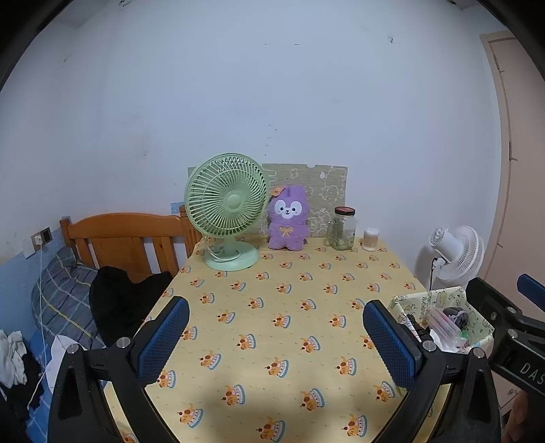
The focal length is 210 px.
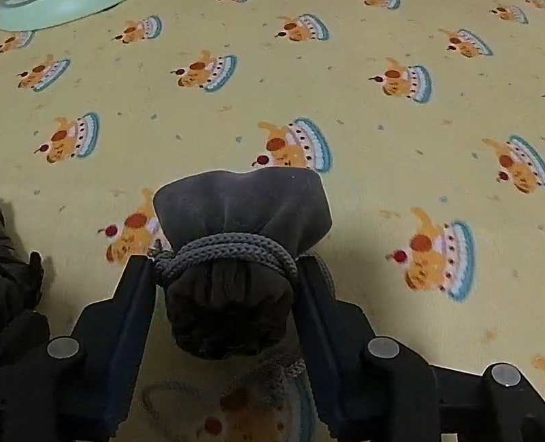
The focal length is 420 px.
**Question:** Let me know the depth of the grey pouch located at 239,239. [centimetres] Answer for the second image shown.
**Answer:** ~10.7 centimeters

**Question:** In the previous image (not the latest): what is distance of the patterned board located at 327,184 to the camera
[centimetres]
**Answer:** ~74.9 centimeters

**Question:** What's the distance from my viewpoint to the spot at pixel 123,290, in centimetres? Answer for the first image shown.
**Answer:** ~68.4 centimeters

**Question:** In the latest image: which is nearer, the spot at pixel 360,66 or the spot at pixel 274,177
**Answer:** the spot at pixel 274,177

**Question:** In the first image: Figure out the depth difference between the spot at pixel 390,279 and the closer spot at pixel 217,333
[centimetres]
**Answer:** ~15.5 centimeters

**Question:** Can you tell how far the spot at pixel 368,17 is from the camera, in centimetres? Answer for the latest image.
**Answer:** ~27.4 centimeters

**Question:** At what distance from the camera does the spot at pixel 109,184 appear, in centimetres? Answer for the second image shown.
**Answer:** ~18.4 centimeters

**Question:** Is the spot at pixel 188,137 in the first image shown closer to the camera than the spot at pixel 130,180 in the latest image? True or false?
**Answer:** false

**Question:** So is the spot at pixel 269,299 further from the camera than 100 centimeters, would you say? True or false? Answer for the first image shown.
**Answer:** false

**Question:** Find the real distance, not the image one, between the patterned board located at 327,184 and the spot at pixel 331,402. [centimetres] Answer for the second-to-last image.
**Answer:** ~68.9 centimeters

